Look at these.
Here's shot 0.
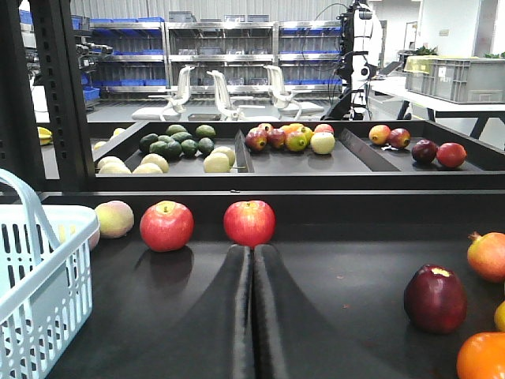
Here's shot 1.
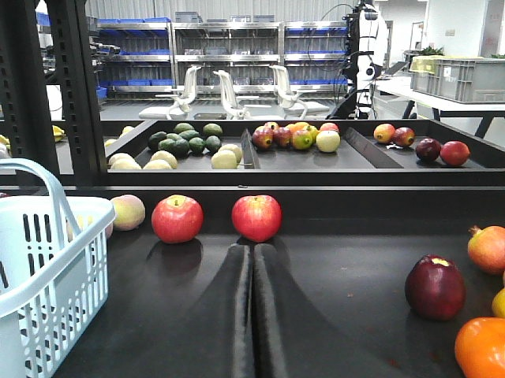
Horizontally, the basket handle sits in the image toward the left.
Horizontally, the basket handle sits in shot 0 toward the left.
